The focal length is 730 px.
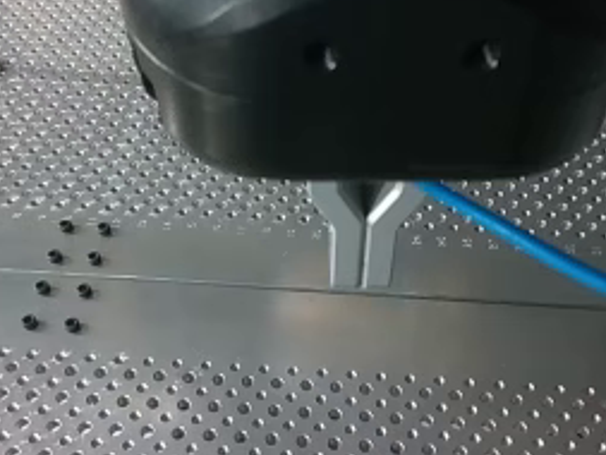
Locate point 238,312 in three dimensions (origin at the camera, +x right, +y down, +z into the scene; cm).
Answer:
(-4.7, 6.2, 52.7)

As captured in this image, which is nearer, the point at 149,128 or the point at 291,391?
the point at 291,391

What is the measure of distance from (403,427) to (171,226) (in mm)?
241

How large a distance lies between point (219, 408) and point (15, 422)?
0.13 metres

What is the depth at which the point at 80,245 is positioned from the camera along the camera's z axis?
0.57 m

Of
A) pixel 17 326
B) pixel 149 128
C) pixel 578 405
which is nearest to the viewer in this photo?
pixel 578 405

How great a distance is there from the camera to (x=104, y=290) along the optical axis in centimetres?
53.8

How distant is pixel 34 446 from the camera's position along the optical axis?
0.46 m

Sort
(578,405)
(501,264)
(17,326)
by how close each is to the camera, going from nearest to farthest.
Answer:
(578,405) → (17,326) → (501,264)

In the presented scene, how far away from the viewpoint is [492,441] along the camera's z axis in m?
0.47

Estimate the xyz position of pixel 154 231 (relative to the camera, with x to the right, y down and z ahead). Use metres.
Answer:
(-0.118, 0.003, 0.577)

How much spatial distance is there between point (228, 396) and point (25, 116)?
1.127 feet

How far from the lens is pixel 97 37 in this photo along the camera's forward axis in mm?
745

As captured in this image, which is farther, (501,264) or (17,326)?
(501,264)

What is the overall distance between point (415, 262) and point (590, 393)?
6.07 inches

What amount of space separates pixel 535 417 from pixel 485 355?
0.174ft

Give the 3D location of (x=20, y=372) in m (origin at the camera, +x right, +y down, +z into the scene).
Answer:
(-0.190, 0.098, 0.493)

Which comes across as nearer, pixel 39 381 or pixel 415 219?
pixel 39 381

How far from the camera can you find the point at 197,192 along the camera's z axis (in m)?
0.61

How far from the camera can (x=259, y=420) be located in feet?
1.55

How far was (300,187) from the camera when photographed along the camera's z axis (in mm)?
611

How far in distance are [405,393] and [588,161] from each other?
0.948ft

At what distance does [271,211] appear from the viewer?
1.942 ft
